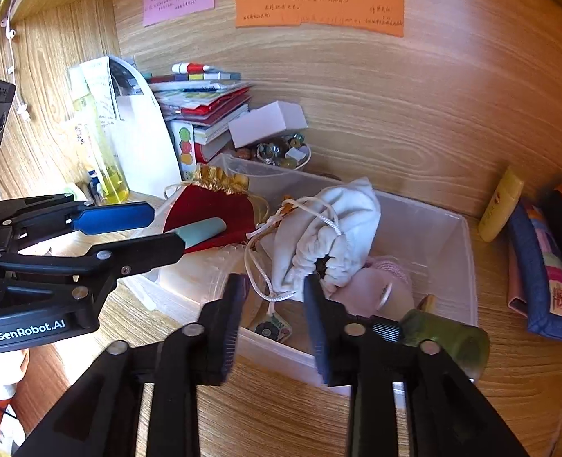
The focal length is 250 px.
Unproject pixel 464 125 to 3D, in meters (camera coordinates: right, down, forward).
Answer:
(0.223, -0.120, 0.227)

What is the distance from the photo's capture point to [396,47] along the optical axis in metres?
0.205

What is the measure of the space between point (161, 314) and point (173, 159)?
0.562ft

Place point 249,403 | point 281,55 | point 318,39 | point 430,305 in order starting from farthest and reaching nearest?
1. point 281,55
2. point 318,39
3. point 430,305
4. point 249,403

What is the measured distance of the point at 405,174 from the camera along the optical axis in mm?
303

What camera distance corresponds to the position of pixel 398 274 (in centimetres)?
20.1

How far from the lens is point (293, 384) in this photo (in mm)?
167

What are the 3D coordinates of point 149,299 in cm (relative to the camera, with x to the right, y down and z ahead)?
(-11.3, 6.3, 19.3)

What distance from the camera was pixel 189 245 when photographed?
176 mm

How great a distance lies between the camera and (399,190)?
0.321 meters

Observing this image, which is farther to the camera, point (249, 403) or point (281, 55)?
point (281, 55)

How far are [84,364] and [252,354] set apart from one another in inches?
6.72

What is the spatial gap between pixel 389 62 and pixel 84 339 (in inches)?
17.25

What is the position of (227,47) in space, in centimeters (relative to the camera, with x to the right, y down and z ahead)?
(-7.1, -24.5, 27.3)

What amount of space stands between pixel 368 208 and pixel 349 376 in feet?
0.407

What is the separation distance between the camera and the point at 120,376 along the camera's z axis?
0.052 metres

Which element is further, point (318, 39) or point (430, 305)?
point (318, 39)

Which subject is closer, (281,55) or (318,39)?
(318,39)

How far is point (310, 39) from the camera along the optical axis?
23.6 cm

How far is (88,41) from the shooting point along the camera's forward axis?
240 mm

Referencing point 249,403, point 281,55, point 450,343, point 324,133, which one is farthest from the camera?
point 324,133

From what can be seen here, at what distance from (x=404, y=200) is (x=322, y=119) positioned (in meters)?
0.163

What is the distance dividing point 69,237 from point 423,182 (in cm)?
50.8
